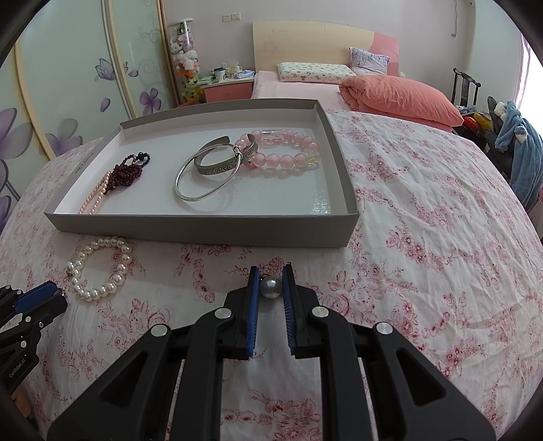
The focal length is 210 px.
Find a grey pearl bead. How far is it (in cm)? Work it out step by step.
Location: (270, 287)
Opposite edges: (270, 275), (270, 299)
Span in pixels = 299 − 275 = 24 px
Real span ≈ 1.4 cm
Distance from the camera = focal length × real span ÷ span in pixels = 210 × 1.4 ÷ 24 = 12.2 cm
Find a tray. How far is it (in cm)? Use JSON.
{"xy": [203, 230], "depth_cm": 12.7}
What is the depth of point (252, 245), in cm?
13.9
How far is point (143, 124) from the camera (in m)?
0.265
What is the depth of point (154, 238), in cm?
14.1
